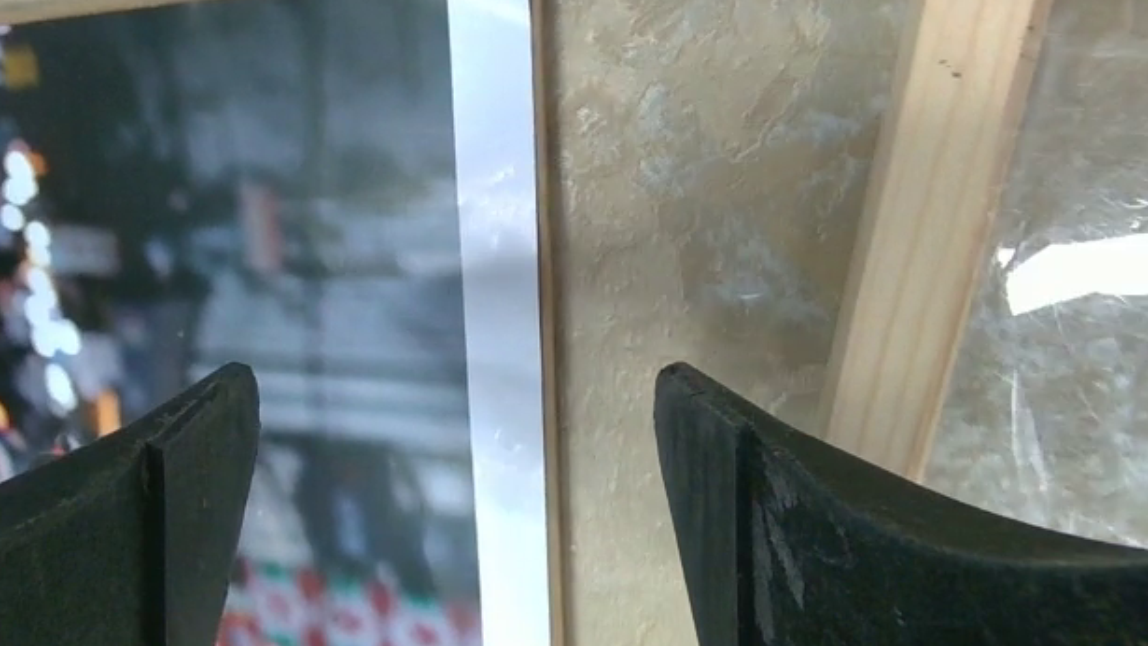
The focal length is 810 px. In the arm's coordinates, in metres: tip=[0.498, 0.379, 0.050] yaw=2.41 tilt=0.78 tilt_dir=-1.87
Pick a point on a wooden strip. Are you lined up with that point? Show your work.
Wooden strip: pixel (947, 135)
Going straight down, the gripper lands at: (506, 344)
Error right in the picture ≈ 0.077 m
Error up in the picture ≈ 0.044 m
Picture right, in the arm's axes = (cos(yaw), sin(yaw)) = (cos(2.41), sin(2.41)) = (-0.744, 0.668)
Picture up, in the arm's axes = (-sin(yaw), cos(yaw)) = (-0.668, -0.744)
Move = error right * picture right + error up * picture up = 0.077 * (-0.744, 0.668) + 0.044 * (-0.668, -0.744) = (-0.087, 0.019) m
New position = tip + move = (0.498, 0.379) + (-0.087, 0.019) = (0.411, 0.398) m
Distance to move = sqrt((-0.087)^2 + 0.019^2) = 0.089 m
Lined up (within 0.02 m)? 0.089 >= 0.02, so no
